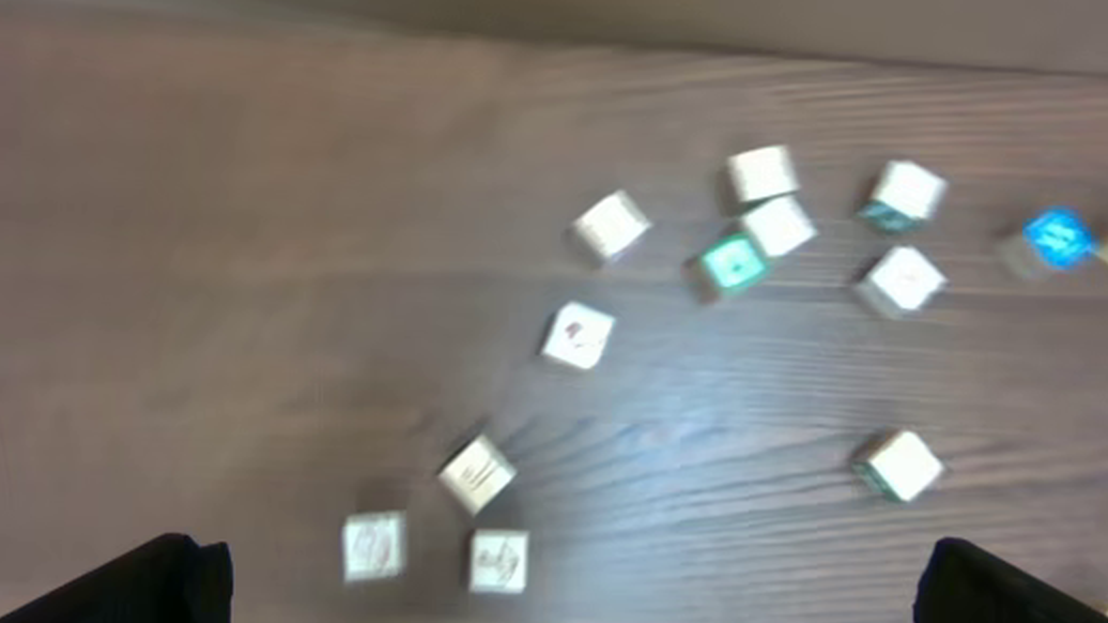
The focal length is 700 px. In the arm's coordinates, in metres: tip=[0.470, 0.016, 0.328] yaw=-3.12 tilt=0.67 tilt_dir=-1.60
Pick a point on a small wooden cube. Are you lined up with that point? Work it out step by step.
Small wooden cube: at (497, 574)
Spot straight below the gripper: (522, 504)
Gap right in the picture: about -0.014 m
Gap up in the picture: about -0.037 m
Picture right, in the arm's axes = (cos(yaw), sin(yaw)) = (cos(-3.12), sin(-3.12)) = (-1.000, -0.022)
Picture up, in the arm's axes = (-sin(yaw), cos(yaw)) = (0.022, -1.000)
Move = gap right * picture right + gap up * picture up = -0.014 * (-1.000, -0.022) + (-0.037) * (0.022, -1.000) = (0.013, 0.037) m
New position = tip + move = (0.470, 0.016) + (0.013, 0.037) = (0.483, 0.053) m
Length of the move = sqrt(0.013^2 + 0.037^2) = 0.039 m
Lined up (within 0.02 m)? 0.039 >= 0.02, so no
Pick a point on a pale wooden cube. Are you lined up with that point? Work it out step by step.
Pale wooden cube: at (375, 532)
Spot straight below the gripper: (522, 504)
Gap right in the picture: about -0.081 m
Gap up in the picture: about -0.014 m
Picture right, in the arm's axes = (cos(yaw), sin(yaw)) = (cos(-3.12), sin(-3.12)) = (-1.000, -0.022)
Picture up, in the arm's axes = (-sin(yaw), cos(yaw)) = (0.022, -1.000)
Move = gap right * picture right + gap up * picture up = -0.081 * (-1.000, -0.022) + (-0.014) * (0.022, -1.000) = (0.081, 0.016) m
New position = tip + move = (0.470, 0.016) + (0.081, 0.016) = (0.551, 0.032) m
Length of the move = sqrt(0.081^2 + 0.016^2) = 0.083 m
Lined up (within 0.02 m)? 0.083 >= 0.02, so no
